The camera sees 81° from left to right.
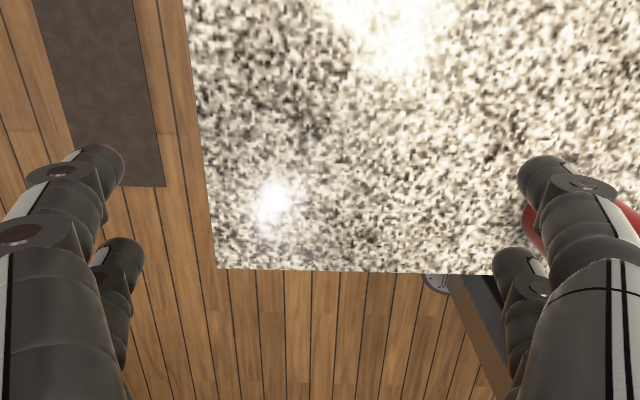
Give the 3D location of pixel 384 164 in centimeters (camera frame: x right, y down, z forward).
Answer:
(5.9, -3.2, 34.2)

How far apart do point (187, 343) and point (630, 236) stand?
1973mm

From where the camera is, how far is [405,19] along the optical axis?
287 millimetres

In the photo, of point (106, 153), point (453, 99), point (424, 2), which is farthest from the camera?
point (453, 99)

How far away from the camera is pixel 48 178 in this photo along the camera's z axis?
0.318ft

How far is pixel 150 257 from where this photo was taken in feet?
5.12

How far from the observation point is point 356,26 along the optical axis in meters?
0.29

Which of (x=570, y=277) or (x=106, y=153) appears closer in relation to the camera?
(x=570, y=277)

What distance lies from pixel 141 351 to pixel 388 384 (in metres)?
1.24

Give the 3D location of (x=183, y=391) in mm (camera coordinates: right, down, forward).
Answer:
(-712, 999, 1961)

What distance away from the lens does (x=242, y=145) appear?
0.33m

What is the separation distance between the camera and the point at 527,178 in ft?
0.39

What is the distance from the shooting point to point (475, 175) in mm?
346

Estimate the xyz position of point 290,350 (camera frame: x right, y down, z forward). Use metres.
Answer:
(-0.142, 0.727, 1.814)

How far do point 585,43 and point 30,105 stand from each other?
5.087 ft

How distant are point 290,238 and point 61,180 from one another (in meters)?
0.29

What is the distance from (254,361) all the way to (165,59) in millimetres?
1415

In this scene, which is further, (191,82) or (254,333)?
(254,333)

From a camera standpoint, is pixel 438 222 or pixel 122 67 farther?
pixel 122 67

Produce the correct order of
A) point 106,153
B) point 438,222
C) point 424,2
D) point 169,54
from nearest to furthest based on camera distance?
point 106,153 < point 424,2 < point 438,222 < point 169,54

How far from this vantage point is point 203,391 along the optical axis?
1960 mm

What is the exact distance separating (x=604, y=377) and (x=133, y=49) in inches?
54.27

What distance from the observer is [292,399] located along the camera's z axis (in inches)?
78.16
